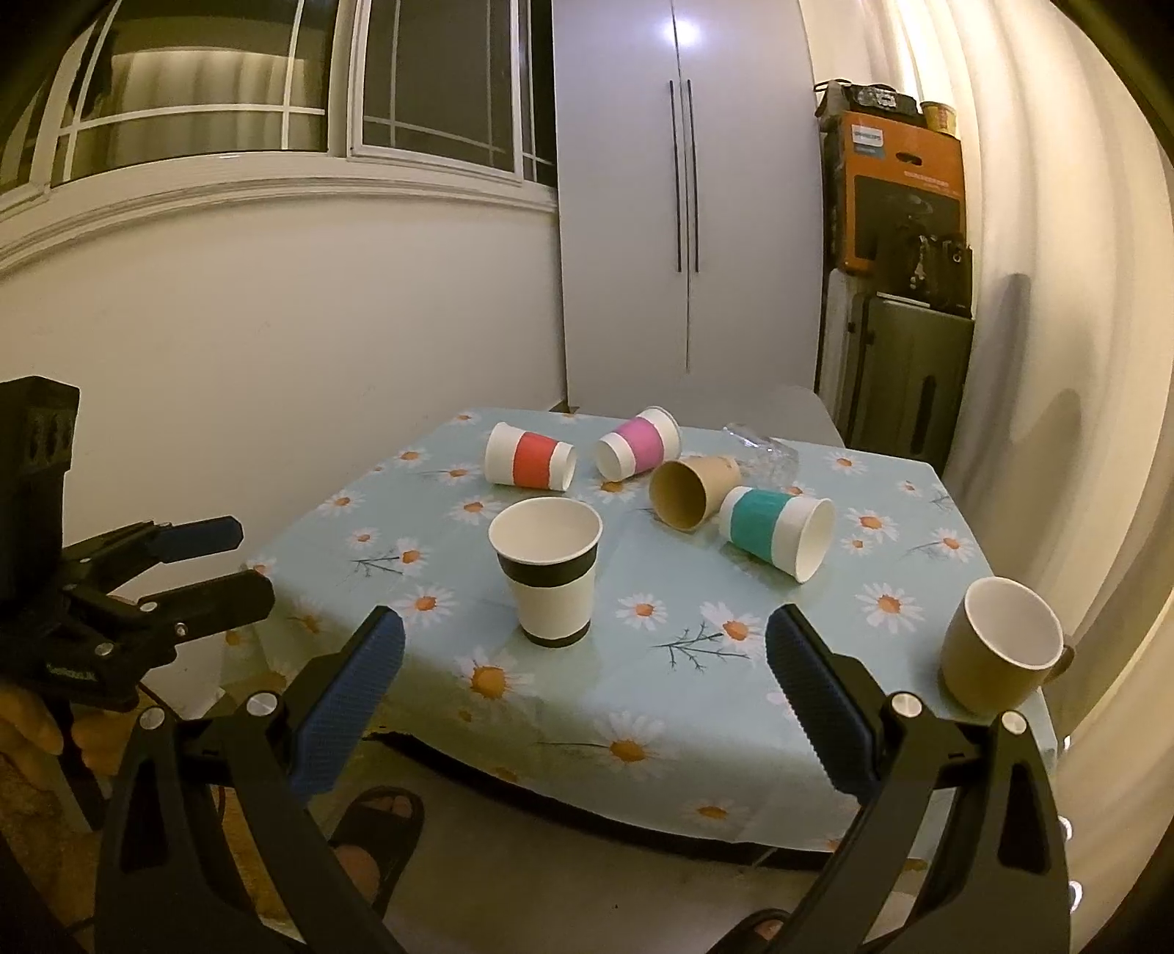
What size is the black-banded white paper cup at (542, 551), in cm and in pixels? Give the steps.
True size ≈ 10.2 cm
Edges: (531, 640), (549, 498)
Size in pixels = √((549 − 531)² + (640 − 498)²) = 143 px
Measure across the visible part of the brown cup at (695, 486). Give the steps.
True size ≈ 6.8 cm
Edges: (695, 457), (695, 528)
Size in pixels = 528 − 457 = 71 px
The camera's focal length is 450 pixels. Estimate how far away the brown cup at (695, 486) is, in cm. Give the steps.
Distance = focal length × true size ÷ size in pixels = 450 × 6.8 ÷ 71 = 43.1 cm
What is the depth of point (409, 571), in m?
0.392
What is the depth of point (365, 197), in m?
0.747
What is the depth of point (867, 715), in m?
0.065
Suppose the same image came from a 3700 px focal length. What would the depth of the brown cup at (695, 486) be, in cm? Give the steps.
Distance = focal length × true size ÷ size in pixels = 3700 × 6.8 ÷ 71 = 354.4 cm
